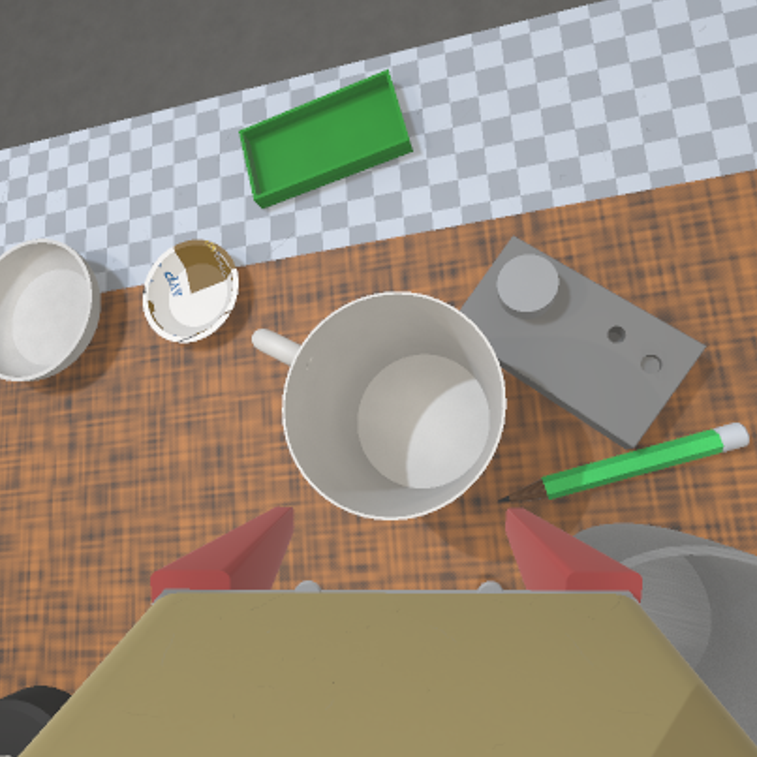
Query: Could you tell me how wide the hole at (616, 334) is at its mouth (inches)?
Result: 0.3
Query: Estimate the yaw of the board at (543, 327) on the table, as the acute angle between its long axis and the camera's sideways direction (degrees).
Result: 37
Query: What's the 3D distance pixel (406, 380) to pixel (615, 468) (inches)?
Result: 4.3
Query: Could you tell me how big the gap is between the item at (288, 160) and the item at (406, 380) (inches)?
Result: 3.9
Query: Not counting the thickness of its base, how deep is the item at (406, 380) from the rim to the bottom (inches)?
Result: 2.6
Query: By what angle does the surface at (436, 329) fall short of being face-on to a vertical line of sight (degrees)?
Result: 83
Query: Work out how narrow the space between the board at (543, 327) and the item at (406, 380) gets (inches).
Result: 0.3
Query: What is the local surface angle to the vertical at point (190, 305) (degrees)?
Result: 90
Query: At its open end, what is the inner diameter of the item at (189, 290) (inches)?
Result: 2.2
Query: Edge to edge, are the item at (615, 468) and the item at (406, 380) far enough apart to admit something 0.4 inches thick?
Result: Yes
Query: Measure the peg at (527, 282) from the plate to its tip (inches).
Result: 0.4
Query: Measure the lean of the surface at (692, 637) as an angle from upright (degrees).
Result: 90
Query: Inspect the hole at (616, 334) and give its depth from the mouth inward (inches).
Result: 0.4
